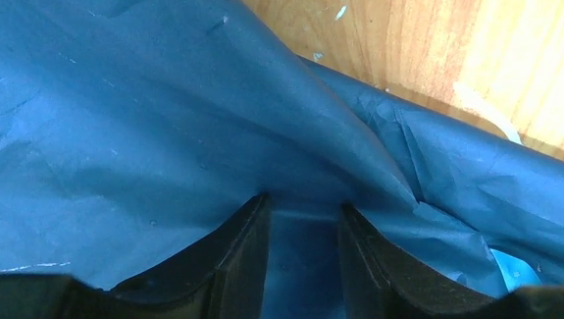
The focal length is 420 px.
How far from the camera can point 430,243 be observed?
13.7cm

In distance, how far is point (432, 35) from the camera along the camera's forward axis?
0.386ft

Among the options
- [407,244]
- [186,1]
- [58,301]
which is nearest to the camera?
[58,301]

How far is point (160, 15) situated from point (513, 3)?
0.316ft

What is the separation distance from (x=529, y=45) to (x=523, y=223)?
0.176 feet

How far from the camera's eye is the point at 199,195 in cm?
14.6

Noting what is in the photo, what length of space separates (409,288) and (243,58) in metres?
0.076

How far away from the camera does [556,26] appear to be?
0.111 m

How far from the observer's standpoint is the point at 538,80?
0.118 m

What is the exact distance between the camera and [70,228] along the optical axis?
0.512ft

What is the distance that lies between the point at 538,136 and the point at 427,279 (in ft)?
0.243

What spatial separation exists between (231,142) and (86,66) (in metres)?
0.049

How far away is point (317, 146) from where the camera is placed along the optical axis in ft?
0.422

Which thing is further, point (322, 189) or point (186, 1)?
point (322, 189)

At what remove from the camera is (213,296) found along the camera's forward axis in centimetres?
8.1

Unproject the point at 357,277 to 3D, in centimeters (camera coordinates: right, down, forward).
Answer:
(1.8, 2.8, 9.9)

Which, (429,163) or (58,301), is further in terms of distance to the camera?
(429,163)

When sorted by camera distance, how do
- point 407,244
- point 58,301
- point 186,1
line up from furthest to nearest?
point 407,244 → point 186,1 → point 58,301

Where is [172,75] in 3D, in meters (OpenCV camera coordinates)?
(-0.032, -0.025, 0.127)

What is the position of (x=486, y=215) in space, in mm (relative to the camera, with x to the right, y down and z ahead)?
(64, 18, 130)

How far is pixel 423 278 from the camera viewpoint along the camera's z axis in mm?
82

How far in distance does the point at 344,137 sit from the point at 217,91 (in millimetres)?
40
